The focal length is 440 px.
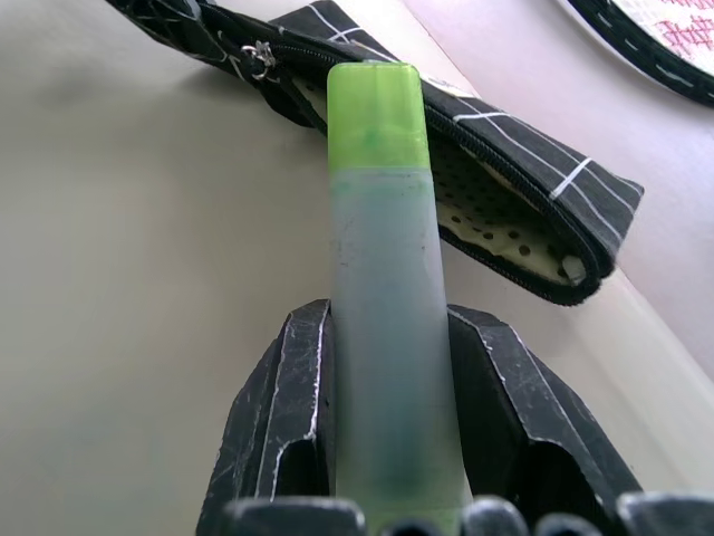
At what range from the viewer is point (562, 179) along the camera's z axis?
0.157m

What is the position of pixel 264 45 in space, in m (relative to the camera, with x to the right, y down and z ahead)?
(-0.032, -0.083, 0.164)

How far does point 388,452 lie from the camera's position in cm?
7.9

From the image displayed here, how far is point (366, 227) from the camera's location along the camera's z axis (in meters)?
0.092

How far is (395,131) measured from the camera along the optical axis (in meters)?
0.098

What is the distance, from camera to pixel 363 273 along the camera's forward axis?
0.295ft

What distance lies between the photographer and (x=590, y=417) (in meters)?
0.062

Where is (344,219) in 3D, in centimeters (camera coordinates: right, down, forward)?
(-0.2, -1.0, 9.4)

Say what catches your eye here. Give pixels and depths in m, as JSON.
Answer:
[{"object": "highlighter", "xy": [386, 279], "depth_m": 0.089}]

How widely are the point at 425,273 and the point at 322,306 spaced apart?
0.022m

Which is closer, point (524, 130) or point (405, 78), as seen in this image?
point (405, 78)

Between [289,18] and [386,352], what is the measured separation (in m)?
0.139

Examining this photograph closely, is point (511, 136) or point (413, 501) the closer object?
point (413, 501)

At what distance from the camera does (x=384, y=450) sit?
0.261 feet

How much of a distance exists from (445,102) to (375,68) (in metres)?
0.061

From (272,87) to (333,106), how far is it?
0.085 meters

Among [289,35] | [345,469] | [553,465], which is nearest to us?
[553,465]

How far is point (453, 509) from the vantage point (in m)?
0.078
